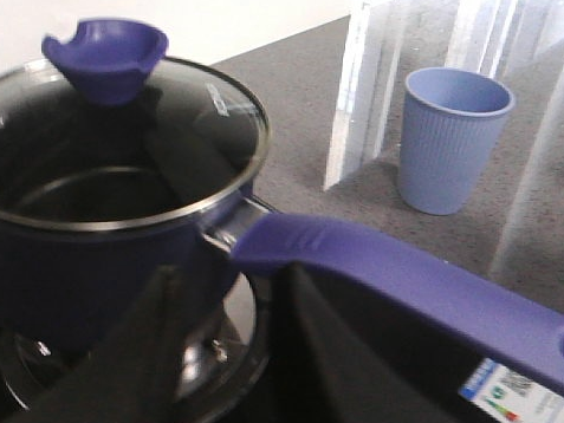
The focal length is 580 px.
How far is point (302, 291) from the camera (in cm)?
10.6
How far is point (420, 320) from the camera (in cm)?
20.7
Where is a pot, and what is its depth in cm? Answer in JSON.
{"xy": [58, 130], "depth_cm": 29.3}
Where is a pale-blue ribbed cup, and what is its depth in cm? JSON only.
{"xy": [441, 110], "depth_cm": 43.8}
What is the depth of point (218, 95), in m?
0.33
